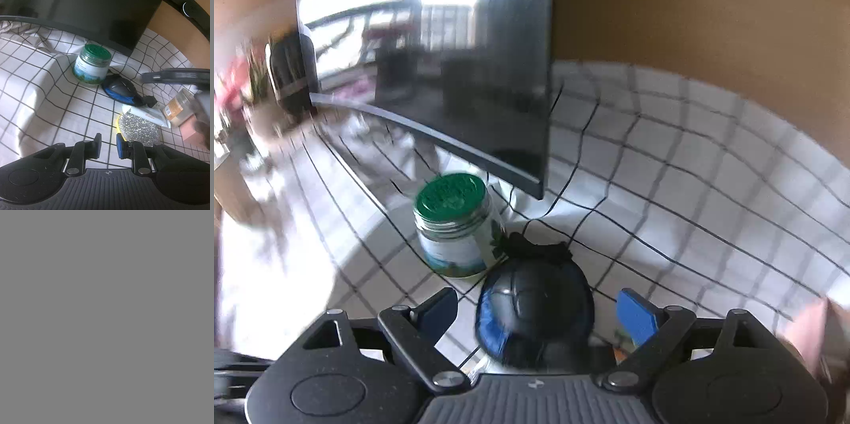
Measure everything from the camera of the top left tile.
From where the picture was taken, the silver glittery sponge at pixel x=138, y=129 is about 24 cm away.
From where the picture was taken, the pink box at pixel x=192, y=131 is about 28 cm away.
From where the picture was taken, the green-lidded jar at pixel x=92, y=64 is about 24 cm away.
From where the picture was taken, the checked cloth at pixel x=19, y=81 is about 17 cm away.
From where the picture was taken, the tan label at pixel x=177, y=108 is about 27 cm away.
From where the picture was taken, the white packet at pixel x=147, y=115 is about 25 cm away.
